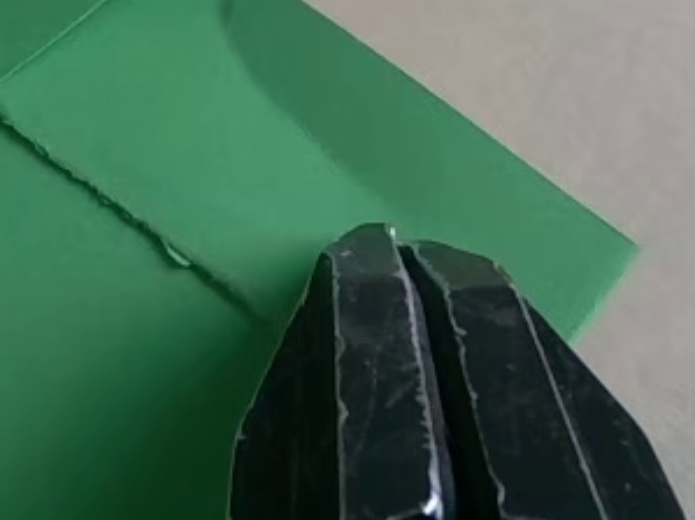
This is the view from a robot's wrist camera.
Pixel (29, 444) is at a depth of 0.10 m.
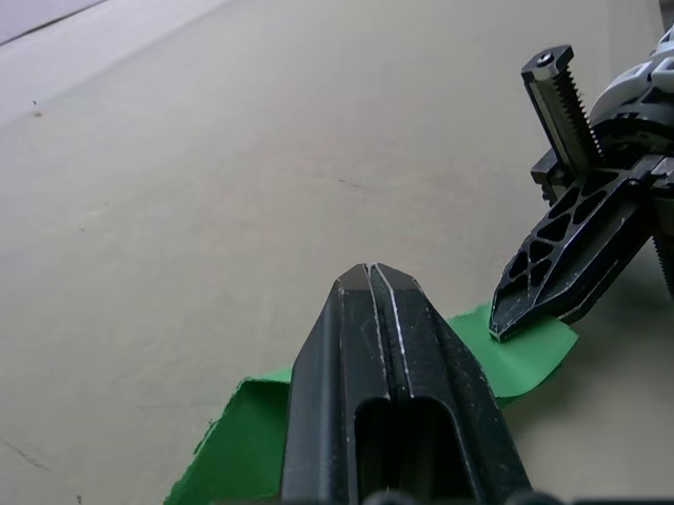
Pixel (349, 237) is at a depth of 0.19 m.
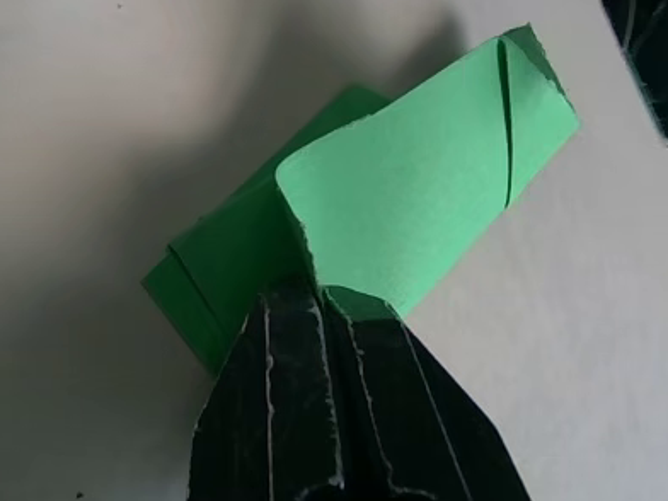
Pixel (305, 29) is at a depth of 0.14 m.
